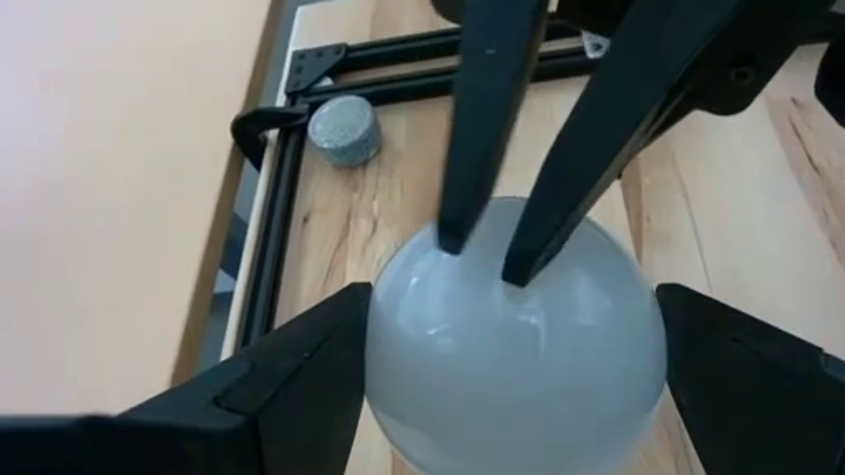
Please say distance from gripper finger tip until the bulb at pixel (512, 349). 19 mm away.
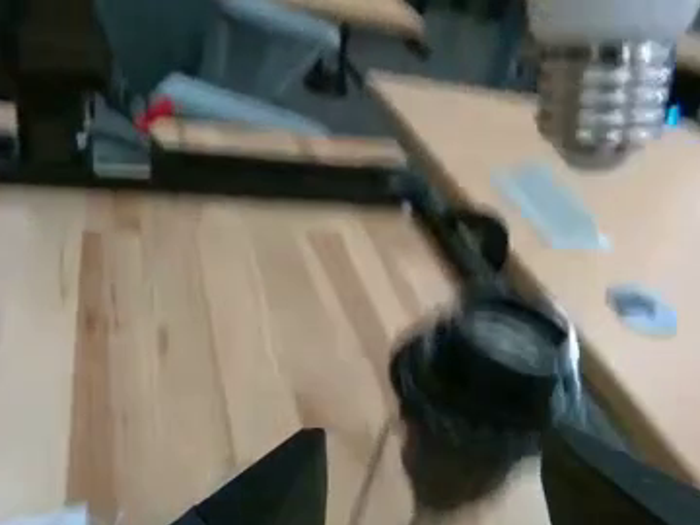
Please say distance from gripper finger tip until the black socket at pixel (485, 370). 38 mm away.
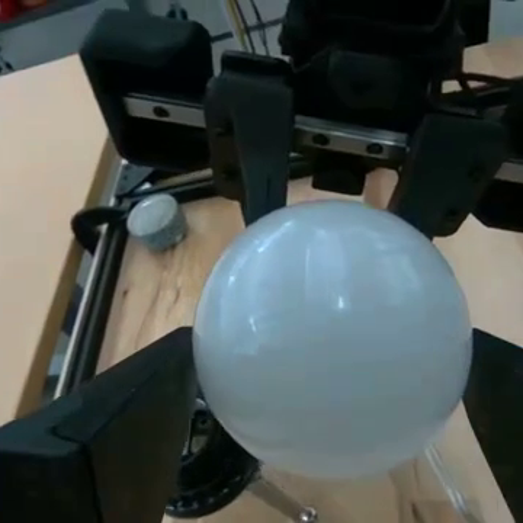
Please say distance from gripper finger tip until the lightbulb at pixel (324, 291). 25 mm away.
